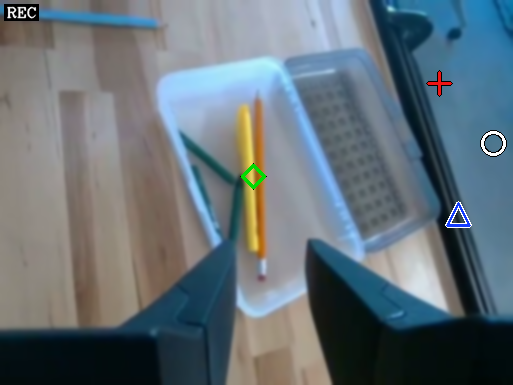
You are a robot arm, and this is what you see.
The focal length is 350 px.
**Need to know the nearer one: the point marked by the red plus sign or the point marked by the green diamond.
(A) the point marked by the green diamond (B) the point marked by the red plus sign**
(A) the point marked by the green diamond

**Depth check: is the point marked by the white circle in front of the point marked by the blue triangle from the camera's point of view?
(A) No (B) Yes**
(A) No

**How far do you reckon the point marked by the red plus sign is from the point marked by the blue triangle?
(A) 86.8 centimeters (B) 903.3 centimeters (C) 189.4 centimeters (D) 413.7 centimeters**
(C) 189.4 centimeters

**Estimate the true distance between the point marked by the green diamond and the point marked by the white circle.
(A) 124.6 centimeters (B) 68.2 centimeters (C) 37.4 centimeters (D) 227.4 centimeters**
(D) 227.4 centimeters

